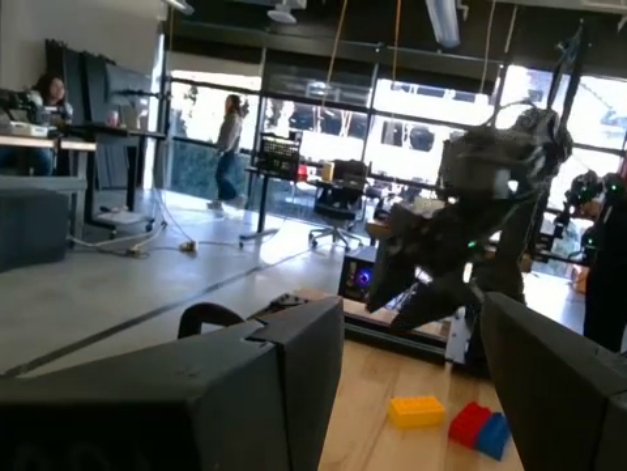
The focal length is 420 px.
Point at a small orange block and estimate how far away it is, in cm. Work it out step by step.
Position in the image: (414, 412)
Edge pixels: (388, 412), (444, 412)
Size in the image = 444 - 388 = 56 px
Actual size ≈ 6.9 cm
Depth = focal length · actual size / size in the image = 420 · 6.9 / 56 = 51.8 cm
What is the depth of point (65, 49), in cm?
365.7
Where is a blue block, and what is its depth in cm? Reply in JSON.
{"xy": [493, 437], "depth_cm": 48.1}
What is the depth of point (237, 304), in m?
2.781
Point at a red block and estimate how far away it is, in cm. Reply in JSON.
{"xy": [469, 420], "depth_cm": 50.6}
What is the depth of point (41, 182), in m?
2.886
